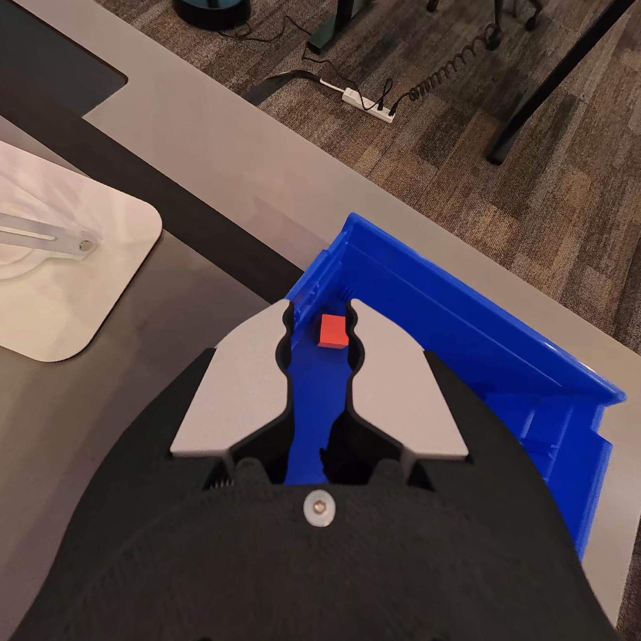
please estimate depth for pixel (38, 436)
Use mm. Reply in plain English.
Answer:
212 millimeters, roughly.
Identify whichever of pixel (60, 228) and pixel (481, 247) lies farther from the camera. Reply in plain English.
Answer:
Pixel (481, 247) is the farther one.
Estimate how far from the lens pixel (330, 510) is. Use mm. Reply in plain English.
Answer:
Pixel (330, 510) sits about 50 millimeters away.
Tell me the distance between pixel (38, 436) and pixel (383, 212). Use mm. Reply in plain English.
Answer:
They're about 375 millimeters apart.
